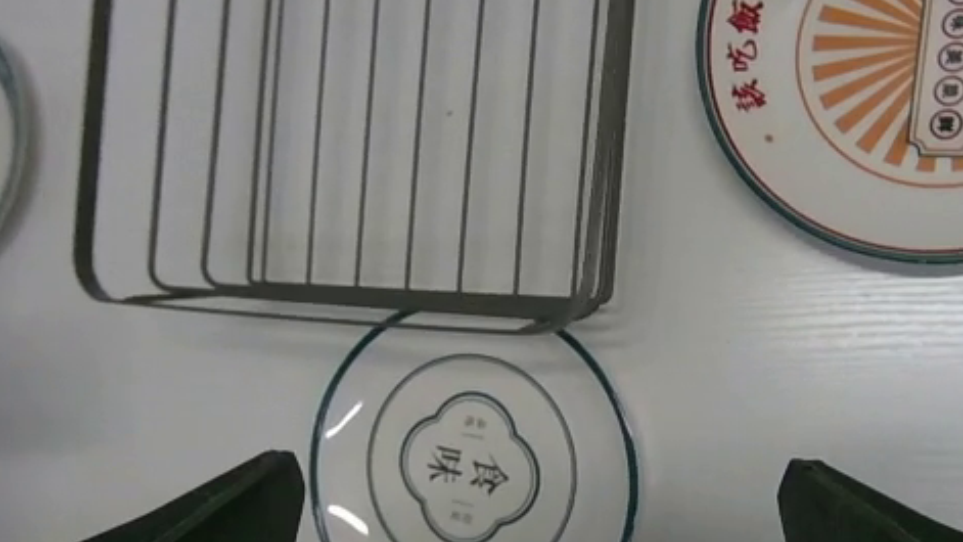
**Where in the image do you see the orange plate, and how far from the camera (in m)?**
<951, 58>, 0.335 meters

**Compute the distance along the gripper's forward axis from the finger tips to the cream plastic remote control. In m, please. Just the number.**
not in the image

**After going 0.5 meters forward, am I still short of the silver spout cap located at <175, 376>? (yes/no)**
not found

